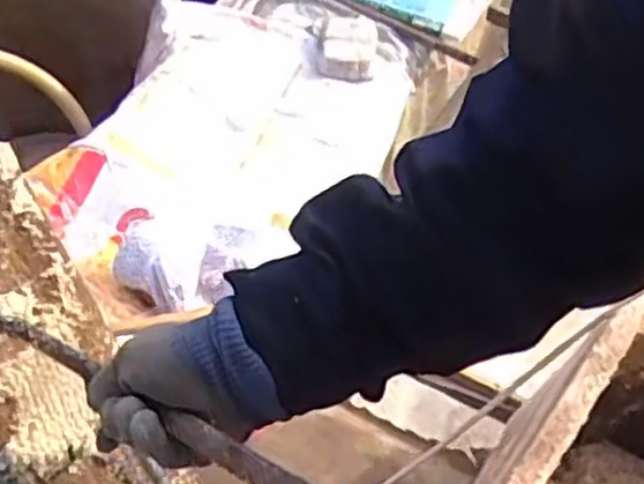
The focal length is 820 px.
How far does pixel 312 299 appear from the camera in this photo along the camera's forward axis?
0.447 meters

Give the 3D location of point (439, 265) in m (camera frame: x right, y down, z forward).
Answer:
(0.060, 0.012, 0.425)

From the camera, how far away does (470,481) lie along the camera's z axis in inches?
57.84

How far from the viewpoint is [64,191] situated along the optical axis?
1.795 meters

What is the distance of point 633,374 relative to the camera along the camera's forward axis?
1054mm

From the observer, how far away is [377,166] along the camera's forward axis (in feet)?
6.792

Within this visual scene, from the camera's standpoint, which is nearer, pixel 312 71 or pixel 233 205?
pixel 233 205

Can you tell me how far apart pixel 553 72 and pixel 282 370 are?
8.81 inches

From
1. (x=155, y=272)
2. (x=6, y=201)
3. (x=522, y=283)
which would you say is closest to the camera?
(x=522, y=283)

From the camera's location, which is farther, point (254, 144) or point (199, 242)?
point (254, 144)

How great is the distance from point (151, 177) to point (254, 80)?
36.4cm

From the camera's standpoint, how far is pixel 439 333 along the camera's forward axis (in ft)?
1.474

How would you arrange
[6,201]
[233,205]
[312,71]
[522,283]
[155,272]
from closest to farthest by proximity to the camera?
[522,283] < [6,201] < [155,272] < [233,205] < [312,71]

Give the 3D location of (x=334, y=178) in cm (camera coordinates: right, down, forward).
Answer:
(2.9, -15.3, 199.7)

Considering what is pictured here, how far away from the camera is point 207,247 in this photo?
1612mm

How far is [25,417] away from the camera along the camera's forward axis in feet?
2.754

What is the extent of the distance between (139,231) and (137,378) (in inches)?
45.49

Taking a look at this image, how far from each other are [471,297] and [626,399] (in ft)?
2.690

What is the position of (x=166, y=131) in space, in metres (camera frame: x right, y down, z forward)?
(-0.358, -0.255, 1.885)

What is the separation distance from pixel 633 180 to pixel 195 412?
0.871 feet

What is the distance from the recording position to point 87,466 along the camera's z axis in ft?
2.890

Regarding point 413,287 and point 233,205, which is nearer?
point 413,287

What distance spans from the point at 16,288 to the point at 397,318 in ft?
1.707
